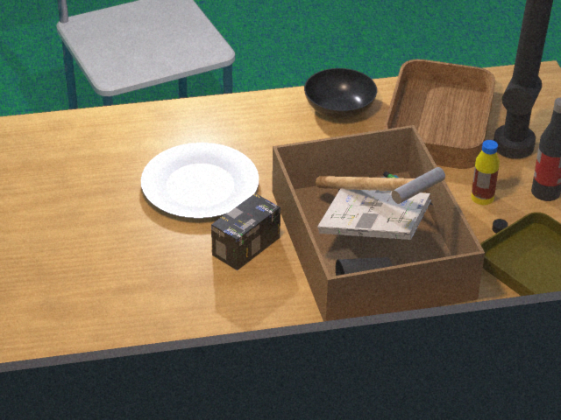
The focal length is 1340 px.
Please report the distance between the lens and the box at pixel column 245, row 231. 2.55 meters
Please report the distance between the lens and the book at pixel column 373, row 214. 2.53 meters
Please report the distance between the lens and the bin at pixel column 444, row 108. 2.99 meters
